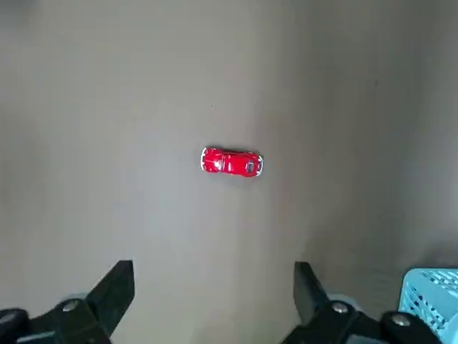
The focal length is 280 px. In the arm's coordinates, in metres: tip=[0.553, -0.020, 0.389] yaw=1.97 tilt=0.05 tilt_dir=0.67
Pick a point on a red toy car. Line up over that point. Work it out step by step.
Red toy car: pixel (245, 164)
Going straight down, the gripper lands at: (226, 169)
Error right in the image ≈ 0.035 m
Error up in the image ≈ 0.010 m
Image right, in the arm's axes = (cos(yaw), sin(yaw)) = (cos(1.97), sin(1.97)) = (-0.389, 0.921)
Image up, in the arm's axes = (-sin(yaw), cos(yaw)) = (-0.921, -0.389)
Move = error right × image right + error up × image up = 0.035 × (-0.389, 0.921) + 0.010 × (-0.921, -0.389) = (-0.023, 0.028) m
New position = tip + move = (0.553, -0.020) + (-0.023, 0.028) = (0.530, 0.008) m
Distance to move = √((-0.023)² + 0.028²) = 0.036 m
Lined up already (within 0.02 m)? 0.036 ≥ 0.02, so no
